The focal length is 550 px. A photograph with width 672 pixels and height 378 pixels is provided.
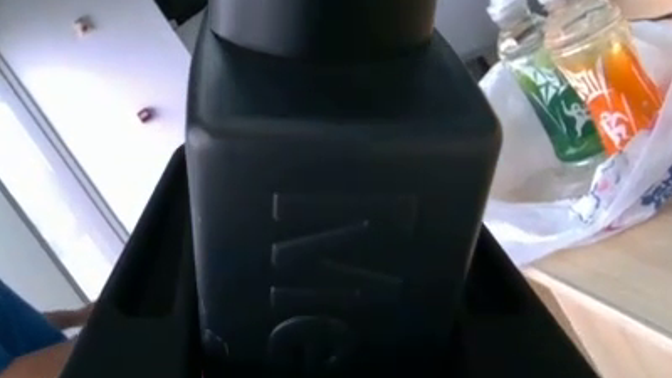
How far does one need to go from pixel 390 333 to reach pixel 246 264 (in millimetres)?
23

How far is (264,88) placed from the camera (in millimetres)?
61

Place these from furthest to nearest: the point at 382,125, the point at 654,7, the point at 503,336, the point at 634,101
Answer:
1. the point at 654,7
2. the point at 634,101
3. the point at 503,336
4. the point at 382,125

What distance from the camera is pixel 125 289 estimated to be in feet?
0.260

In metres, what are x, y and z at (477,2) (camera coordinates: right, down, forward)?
(0.267, -0.358, 1.083)

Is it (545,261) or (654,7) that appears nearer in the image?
(545,261)

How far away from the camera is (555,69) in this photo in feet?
2.040

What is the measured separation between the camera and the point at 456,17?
115.7 cm

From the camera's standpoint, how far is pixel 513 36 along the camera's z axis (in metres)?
0.628

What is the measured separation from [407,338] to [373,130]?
0.032 m

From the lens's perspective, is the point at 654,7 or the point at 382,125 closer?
the point at 382,125

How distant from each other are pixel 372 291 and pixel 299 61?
30 mm

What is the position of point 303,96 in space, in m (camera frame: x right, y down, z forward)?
(-0.004, -0.010, 0.061)

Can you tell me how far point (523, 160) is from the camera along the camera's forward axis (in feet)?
2.326

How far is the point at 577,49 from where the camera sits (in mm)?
540

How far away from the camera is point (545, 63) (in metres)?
0.621

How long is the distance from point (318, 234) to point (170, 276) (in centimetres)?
3.2

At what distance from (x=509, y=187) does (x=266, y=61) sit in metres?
0.674

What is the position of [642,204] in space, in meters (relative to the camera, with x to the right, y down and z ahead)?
(0.262, 0.013, 0.512)

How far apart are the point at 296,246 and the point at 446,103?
24 mm

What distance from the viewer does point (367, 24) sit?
6.5cm

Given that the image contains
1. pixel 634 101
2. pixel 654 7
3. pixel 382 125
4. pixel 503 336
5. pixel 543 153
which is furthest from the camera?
pixel 654 7
